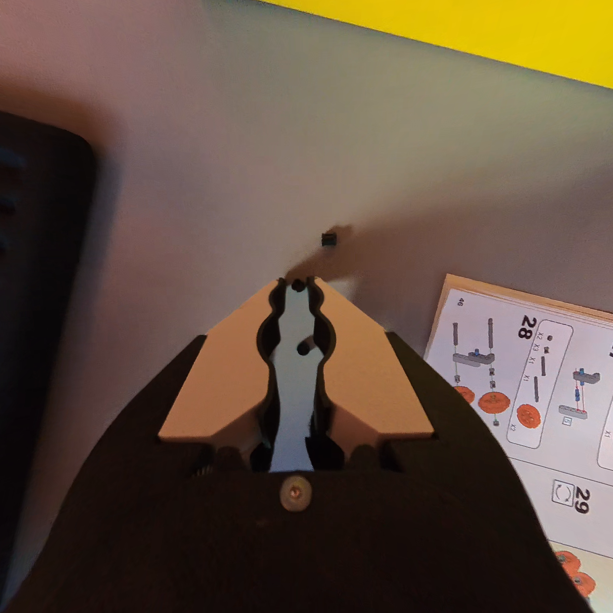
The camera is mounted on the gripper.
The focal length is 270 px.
Between the surface at column 208, row 292 and the surface at column 219, row 454, the lens is nearest to the surface at column 219, row 454.
A string stretched from the surface at column 219, row 454 to the surface at column 78, row 233 would measure 16.0cm.
Measured from the camera, the surface at column 78, row 233 is 15.0cm away.
The surface at column 26, row 90 is at a depth of 15.0cm.
The surface at column 103, row 276 has a depth from the camera of 15.7cm.
The surface at column 270, row 89 appears at a camera distance of 14.9cm.
Measured in 3D, the distance from the surface at column 103, row 276 to the surface at column 492, row 379 is 23.1cm.
Along the camera's viewing axis, the surface at column 492, row 379 is 15.4cm out.
